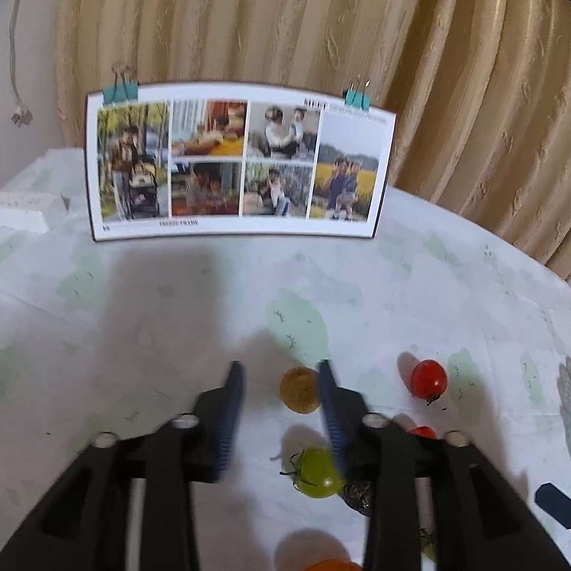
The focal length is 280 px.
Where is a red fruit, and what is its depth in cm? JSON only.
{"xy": [430, 381], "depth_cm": 16.5}
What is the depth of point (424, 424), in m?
0.164
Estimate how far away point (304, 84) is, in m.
0.553
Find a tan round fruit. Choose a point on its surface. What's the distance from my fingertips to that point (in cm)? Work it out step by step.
Where the fingertips would meet: pixel (279, 369), depth ≈ 13.1 cm
Tan round fruit: pixel (299, 383), depth ≈ 15.3 cm
Forward = object depth − fingertip depth = 15.3 − 13.1 = 2.2 cm
Right of the fingertips ≈ 1.1 cm
Down from the fingertips ≈ 1.4 cm
Straight-line distance = √(forward² + right² + down²) = √(2.2² + 1.1² + 1.4²) = 2.8 cm
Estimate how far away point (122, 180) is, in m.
0.200
